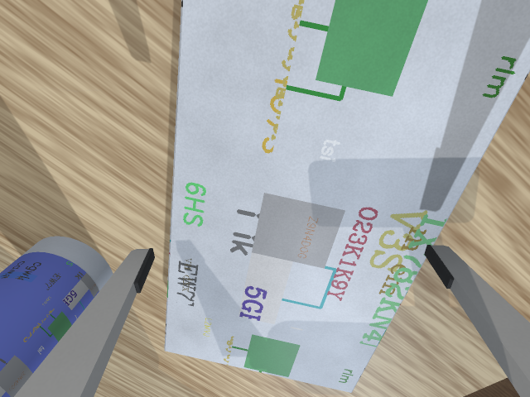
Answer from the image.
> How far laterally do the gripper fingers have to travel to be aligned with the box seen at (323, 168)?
0.5 in right
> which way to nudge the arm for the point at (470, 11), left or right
Right
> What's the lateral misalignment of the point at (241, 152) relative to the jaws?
0.7 in left
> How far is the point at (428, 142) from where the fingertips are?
2.4 in
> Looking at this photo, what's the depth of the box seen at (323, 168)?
4.8 in
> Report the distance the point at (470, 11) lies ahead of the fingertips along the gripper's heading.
0.5 in
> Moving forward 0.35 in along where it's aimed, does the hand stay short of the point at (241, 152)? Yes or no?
Yes
